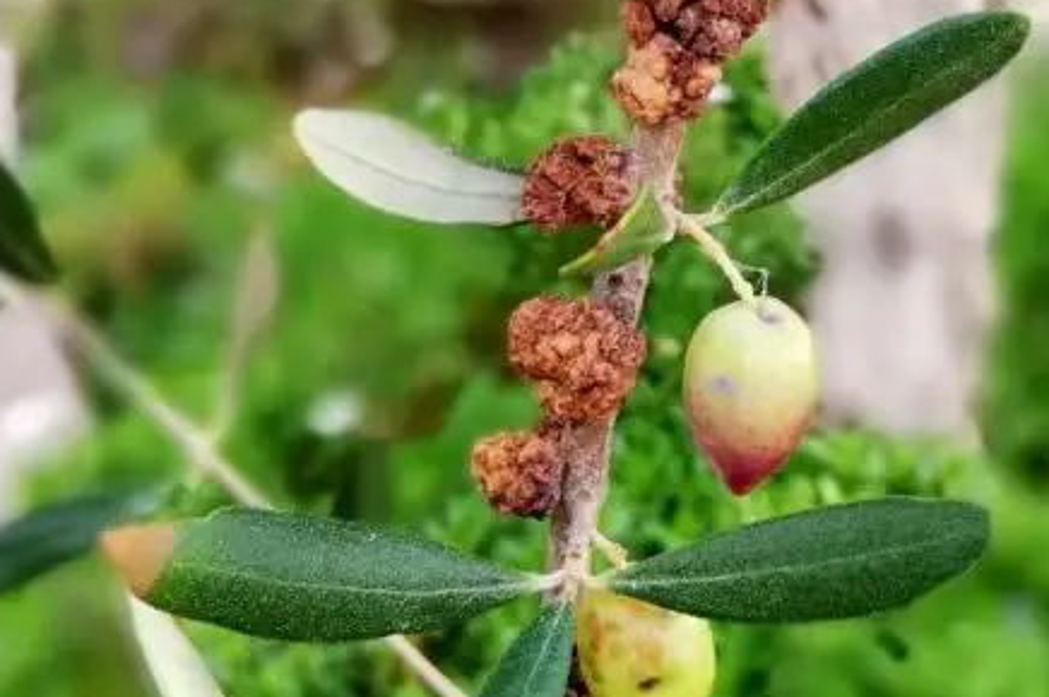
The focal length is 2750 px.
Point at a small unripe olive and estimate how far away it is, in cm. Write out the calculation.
Position in the image: (749, 388)
Opposite edges: (739, 496), (763, 294)
Size in the image = sqrt((763 - 739)^2 + (496 - 294)^2) = 203 px
Real size ≈ 1.9 cm
Depth = focal length * real size / size in the image = 2750 * 1.9 / 203 = 25.7 cm
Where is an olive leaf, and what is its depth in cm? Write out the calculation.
Position in the image: (321, 580)
Opposite edges: (143, 566), (528, 590)
Size in the image = sqrt((528 - 143)^2 + (590 - 566)^2) = 386 px
Real size ≈ 3.6 cm
Depth = focal length * real size / size in the image = 2750 * 3.6 / 386 = 25.6 cm
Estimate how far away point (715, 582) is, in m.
0.262
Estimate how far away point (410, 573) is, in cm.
26.3
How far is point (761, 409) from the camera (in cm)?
26.1
